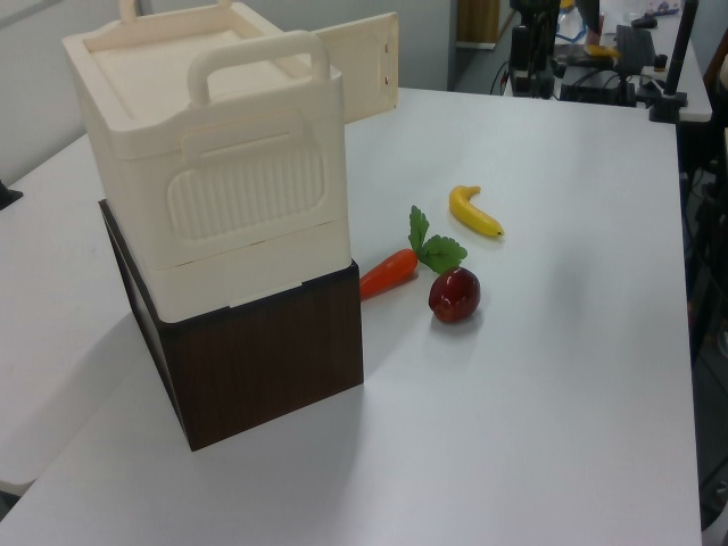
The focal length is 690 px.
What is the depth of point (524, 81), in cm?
105.6
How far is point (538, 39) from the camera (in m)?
1.037
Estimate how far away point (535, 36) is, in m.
1.036
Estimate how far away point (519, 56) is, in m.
1.048
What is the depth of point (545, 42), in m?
1.104
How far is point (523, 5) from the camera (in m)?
1.012
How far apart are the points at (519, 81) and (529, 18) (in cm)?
9.1
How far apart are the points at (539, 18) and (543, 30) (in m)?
0.018
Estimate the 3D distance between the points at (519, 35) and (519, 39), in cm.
0.5
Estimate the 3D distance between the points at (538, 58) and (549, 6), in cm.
12.8
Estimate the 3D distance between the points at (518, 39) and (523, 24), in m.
0.033
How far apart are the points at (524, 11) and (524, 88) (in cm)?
11.0
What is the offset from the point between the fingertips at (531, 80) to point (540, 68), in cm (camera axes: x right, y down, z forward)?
2.1, -2.6, 2.7
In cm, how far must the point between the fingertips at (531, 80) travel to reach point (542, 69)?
4.3
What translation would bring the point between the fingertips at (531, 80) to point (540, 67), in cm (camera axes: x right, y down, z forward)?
2.1, -2.8, 2.6
